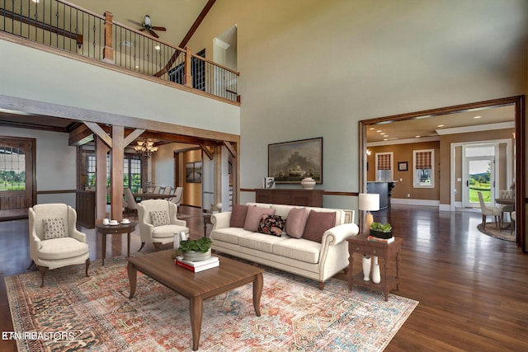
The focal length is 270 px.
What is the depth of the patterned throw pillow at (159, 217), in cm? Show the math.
Edges: (150, 218), (169, 218)
True span ~ 34.0 cm
Apparent span = 169 - 150 = 19 px
Depth = focal length * true span / apparent span = 270 * 34.0 / 19 = 483.2 cm
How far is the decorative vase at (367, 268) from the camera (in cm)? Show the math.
Edges: (366, 256), (366, 281)
True span ~ 27.4 cm
Apparent span = 281 - 256 = 25 px
Depth = focal length * true span / apparent span = 270 * 27.4 / 25 = 295.9 cm
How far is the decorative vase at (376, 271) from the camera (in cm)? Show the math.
Edges: (376, 256), (376, 284)
True span ~ 29.8 cm
Apparent span = 284 - 256 = 28 px
Depth = focal length * true span / apparent span = 270 * 29.8 / 28 = 287.4 cm
